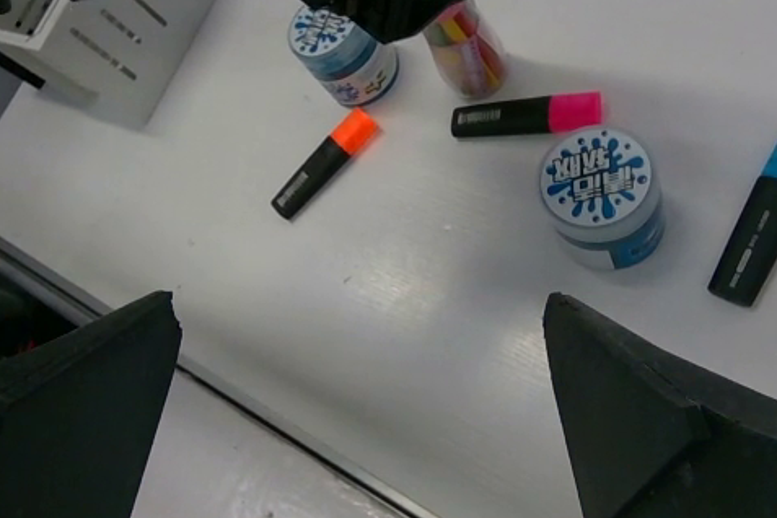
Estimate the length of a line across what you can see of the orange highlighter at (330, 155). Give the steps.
Real span ≈ 10.3 cm
Edge pixels: (277, 209), (369, 117)
Apparent span = √((369 - 277)² + (209 - 117)²) = 130 px
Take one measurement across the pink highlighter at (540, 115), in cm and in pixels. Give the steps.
Real span ≈ 10.5 cm
Edge pixels: (452, 123), (603, 110)
Apparent span = √((603 - 452)² + (123 - 110)²) = 152 px
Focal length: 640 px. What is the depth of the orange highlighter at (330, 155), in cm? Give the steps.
Distance from the camera = focal length · real span / apparent span = 640 · 10.3 / 130 = 50.7 cm
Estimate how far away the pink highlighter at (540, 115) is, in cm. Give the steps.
Distance from the camera = focal length · real span / apparent span = 640 · 10.5 / 152 = 44.2 cm
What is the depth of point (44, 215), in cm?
65.8
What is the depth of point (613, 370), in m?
0.104
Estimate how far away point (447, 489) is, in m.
0.387
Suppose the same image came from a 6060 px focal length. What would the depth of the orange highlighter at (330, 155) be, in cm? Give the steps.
Distance from the camera = focal length · real span / apparent span = 6060 · 10.3 / 130 = 480.1 cm
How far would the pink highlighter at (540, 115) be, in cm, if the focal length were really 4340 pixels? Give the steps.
Distance from the camera = focal length · real span / apparent span = 4340 · 10.5 / 152 = 299.8 cm
